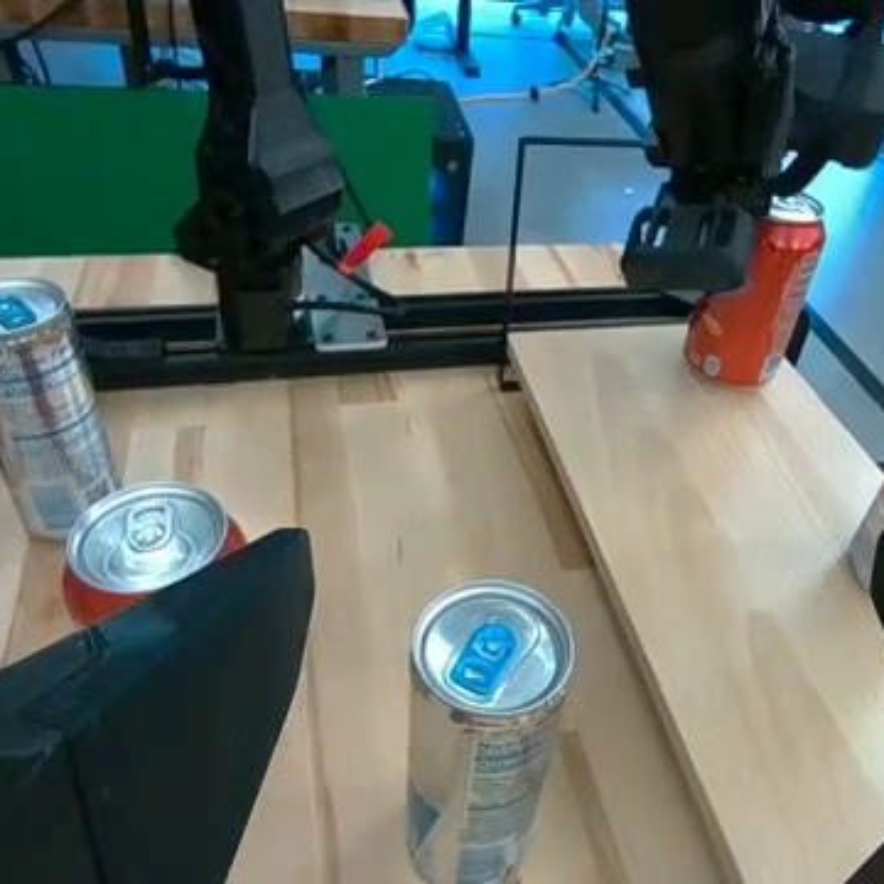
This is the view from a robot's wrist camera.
1. If the robot collected items in top-down order as shown in the photo, which of the orange can @ (742, 320) or the red cola can @ (153, 531) would be collected later?
[1] the orange can
[2] the red cola can
2
2. If the arm must approach the red cola can @ (153, 531) from the side without crossing over the orange can @ (742, 320) in the image, should it come from the right or left?
[1] right
[2] left
2
3. If the gripper moved right, as seen from its wrist camera, would that carry it toward the orange can @ (742, 320)?
[1] yes
[2] no
1
4. Suppose the red cola can @ (153, 531) and the orange can @ (742, 320) were aligned directly in front of the lens, one behind the other. Which would hide the other, the orange can @ (742, 320) or the red cola can @ (153, 531)?
[1] the orange can
[2] the red cola can
2
5. Tapping the red cola can @ (153, 531) on its left edge sends it which way, toward the centre or away from the centre of the image?
[1] toward the centre
[2] away from the centre
1
